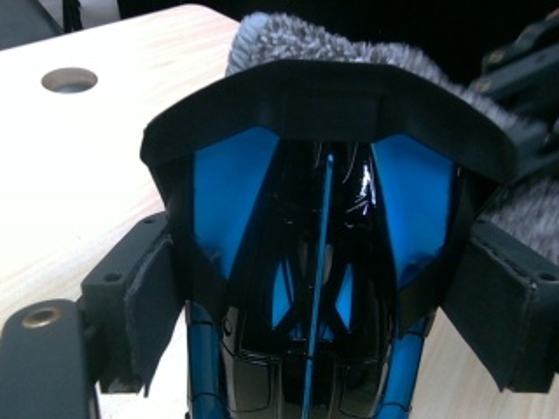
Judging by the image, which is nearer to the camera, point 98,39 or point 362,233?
point 362,233

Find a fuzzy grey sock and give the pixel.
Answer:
(313,44)

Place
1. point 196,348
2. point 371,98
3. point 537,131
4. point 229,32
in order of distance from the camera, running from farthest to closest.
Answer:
point 229,32, point 537,131, point 196,348, point 371,98

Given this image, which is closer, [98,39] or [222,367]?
[222,367]

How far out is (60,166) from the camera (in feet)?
0.928

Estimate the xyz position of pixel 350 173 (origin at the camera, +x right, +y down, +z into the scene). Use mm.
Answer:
(14, -7, 75)

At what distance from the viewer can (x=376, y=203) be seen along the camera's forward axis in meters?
0.075

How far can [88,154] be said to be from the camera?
0.972ft

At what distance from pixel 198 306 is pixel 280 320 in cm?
1.8

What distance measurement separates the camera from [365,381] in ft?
0.277

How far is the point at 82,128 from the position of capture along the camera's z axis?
31.6 cm

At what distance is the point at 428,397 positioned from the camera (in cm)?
21.4

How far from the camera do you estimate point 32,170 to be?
276 mm

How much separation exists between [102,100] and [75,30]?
715 mm

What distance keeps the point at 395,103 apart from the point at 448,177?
2.0cm

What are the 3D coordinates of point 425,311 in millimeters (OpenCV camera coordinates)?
(31, 22, 81)

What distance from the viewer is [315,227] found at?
77mm
